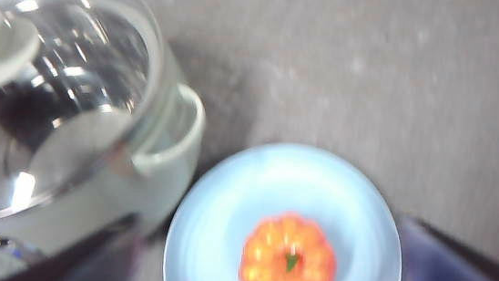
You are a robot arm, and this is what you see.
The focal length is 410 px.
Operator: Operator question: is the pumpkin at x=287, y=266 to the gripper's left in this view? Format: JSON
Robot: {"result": false}
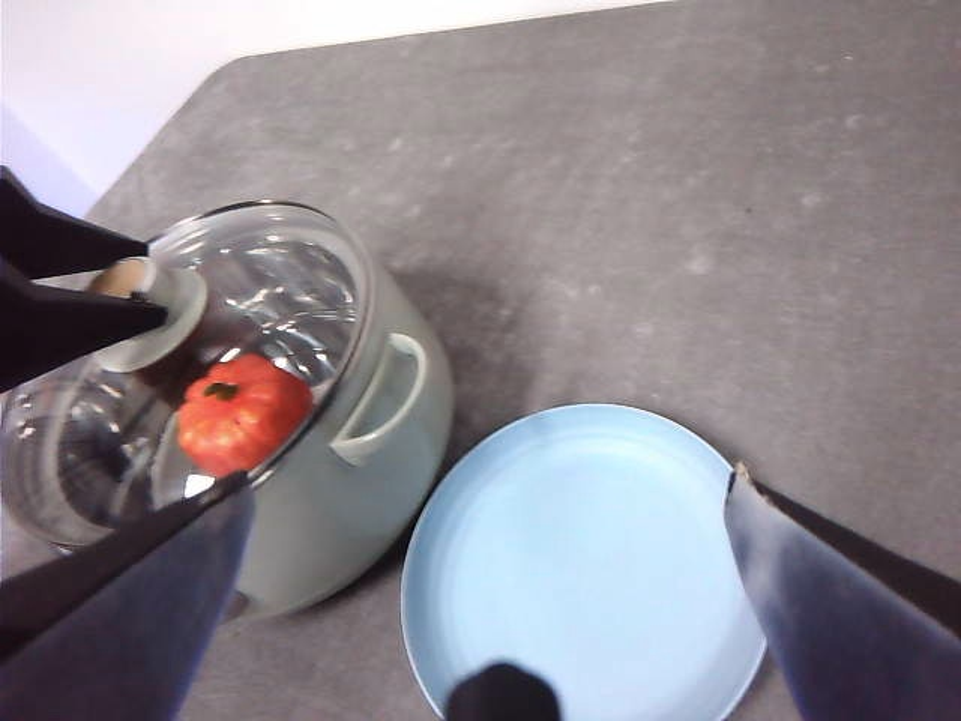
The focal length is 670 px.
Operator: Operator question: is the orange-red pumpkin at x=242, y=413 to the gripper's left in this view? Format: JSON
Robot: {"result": true}
